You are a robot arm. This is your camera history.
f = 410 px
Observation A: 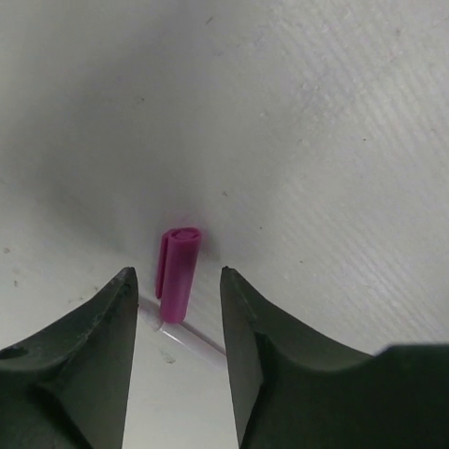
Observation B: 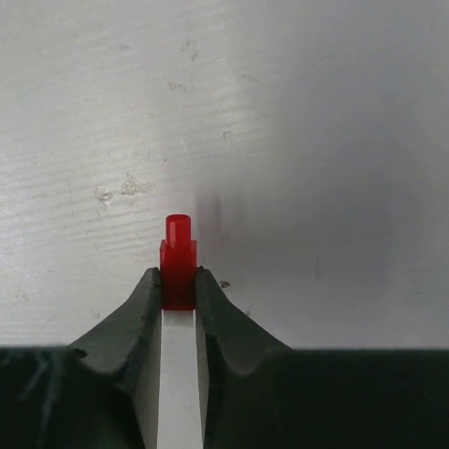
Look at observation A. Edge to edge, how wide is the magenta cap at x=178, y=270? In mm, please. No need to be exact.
15mm
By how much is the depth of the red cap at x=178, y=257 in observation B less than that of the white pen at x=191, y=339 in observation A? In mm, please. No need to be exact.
38mm
